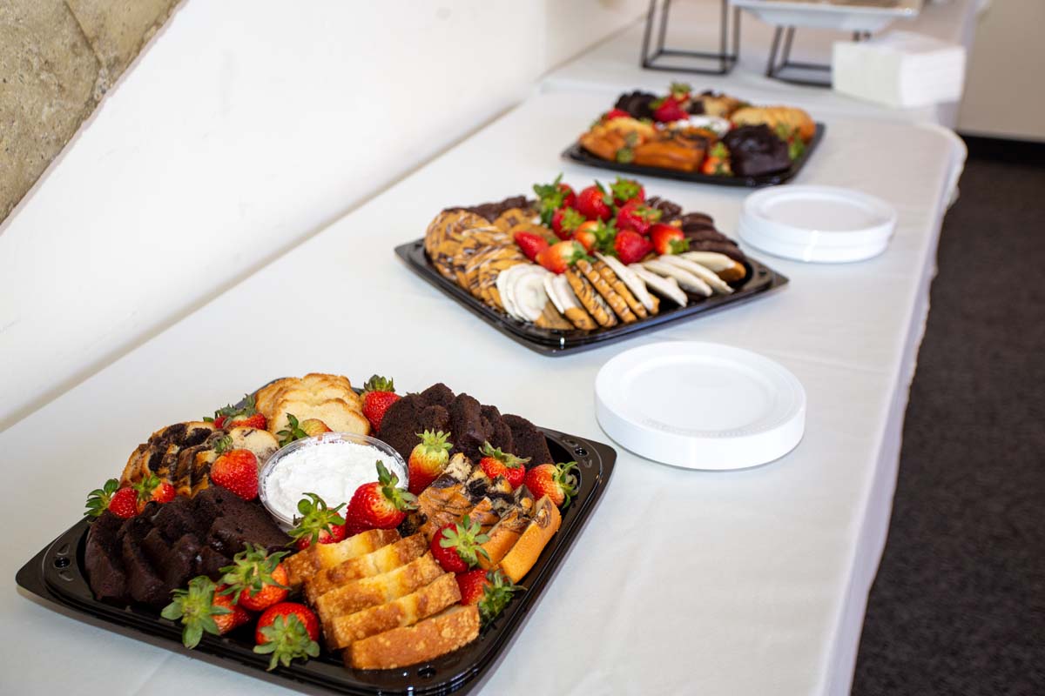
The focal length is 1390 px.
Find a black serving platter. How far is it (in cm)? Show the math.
Position in the image: (596, 336)
Endpoints: (395, 251), (780, 286)
Apparent span = sqrt((780 - 395)^2 + (286 - 251)^2) = 387 px
Real span: about 39.8 cm
Distance from the camera = focal length * real span / apparent span = 1390 * 39.8 / 387 = 143.0 cm
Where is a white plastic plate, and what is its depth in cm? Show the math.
Position in the image: (699, 406)
Endpoints: (595, 393), (804, 417)
Apparent span = sqrt((804 - 595)^2 + (417 - 393)^2) = 210 px
Real span: about 19.2 cm
Distance from the camera = focal length * real span / apparent span = 1390 * 19.2 / 210 = 127.1 cm
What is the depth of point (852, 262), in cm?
160.8
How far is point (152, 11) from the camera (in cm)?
141.6
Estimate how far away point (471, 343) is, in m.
1.43
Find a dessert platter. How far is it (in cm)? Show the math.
Position in the image: (584, 263)
Endpoints: (396, 250), (785, 278)
Apparent span = sqrt((785 - 396)^2 + (278 - 250)^2) = 390 px
Real span: about 41.8 cm
Distance from the camera = focal length * real span / apparent span = 1390 * 41.8 / 390 = 149.0 cm
